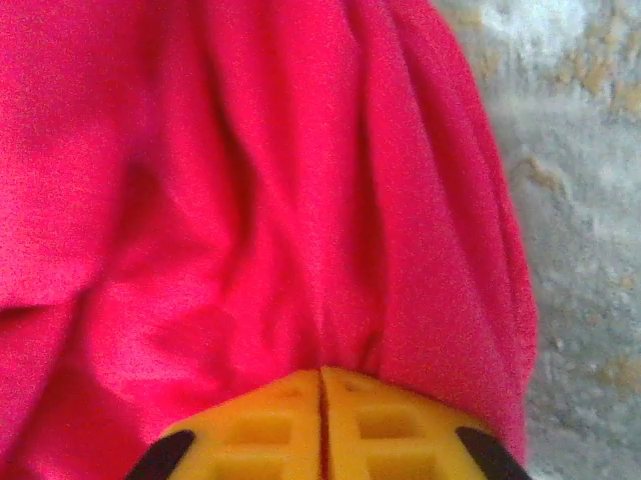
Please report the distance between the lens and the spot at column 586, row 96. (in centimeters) Its depth is about 6.4 cm.
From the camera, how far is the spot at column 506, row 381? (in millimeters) It's roughly 68 mm from the lens.
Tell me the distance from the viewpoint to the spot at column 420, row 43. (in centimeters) Somewhere near 7.2 cm.
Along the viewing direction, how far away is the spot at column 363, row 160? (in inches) 3.0 in or so.
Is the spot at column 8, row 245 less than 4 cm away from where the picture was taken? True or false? False.
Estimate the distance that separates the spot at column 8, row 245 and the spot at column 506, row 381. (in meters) ~0.106 m
